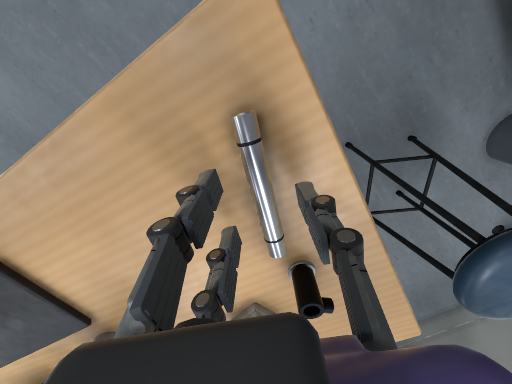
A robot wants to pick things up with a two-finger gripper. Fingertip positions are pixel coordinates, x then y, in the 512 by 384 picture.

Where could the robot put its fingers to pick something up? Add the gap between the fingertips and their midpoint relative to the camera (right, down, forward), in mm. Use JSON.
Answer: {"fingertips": [[240, 195], [285, 185]], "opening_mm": 42, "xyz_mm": [6, -2, 189]}

